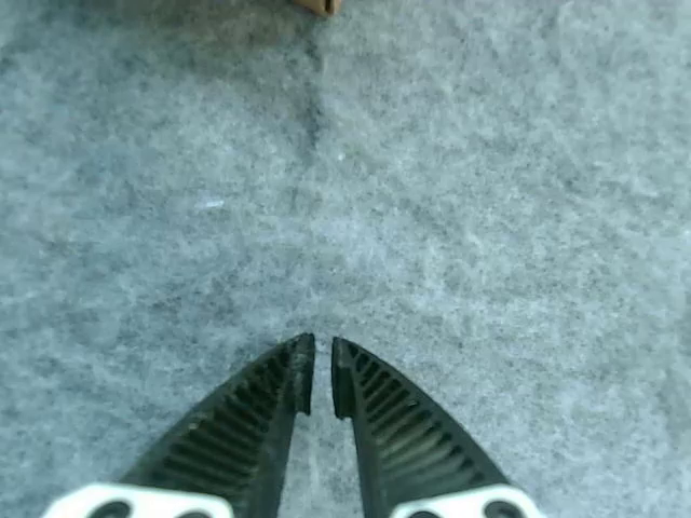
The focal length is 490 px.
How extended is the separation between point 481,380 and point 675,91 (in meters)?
0.110

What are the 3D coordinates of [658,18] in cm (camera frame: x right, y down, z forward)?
(9.6, -7.7, 15.5)

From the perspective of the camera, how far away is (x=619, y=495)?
5.37 inches

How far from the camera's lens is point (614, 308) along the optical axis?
142mm

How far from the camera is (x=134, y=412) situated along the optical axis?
125 mm

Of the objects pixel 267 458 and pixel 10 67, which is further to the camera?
pixel 10 67

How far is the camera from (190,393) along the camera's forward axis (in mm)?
127

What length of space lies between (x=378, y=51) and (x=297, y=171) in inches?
1.73

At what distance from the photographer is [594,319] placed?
0.464ft

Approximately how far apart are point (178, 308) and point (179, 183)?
0.034m

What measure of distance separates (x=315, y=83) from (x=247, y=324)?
7.2cm

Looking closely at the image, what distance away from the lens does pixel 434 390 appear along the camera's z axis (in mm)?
135

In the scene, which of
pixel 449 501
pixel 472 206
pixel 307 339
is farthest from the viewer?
pixel 472 206

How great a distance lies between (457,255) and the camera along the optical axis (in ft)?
0.457

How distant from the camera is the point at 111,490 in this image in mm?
73

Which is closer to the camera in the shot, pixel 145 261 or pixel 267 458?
pixel 267 458

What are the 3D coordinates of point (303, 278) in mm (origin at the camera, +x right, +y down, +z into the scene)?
(-15, 5, 134)

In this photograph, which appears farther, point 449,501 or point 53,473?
point 53,473

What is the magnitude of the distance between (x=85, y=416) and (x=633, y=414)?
0.148m

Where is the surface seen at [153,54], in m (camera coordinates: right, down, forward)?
(-0.058, -0.058, 0.139)

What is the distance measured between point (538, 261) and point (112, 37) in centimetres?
13.8

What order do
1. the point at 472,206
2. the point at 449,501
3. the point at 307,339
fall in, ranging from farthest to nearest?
the point at 472,206 → the point at 307,339 → the point at 449,501

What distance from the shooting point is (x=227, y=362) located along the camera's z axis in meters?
0.129
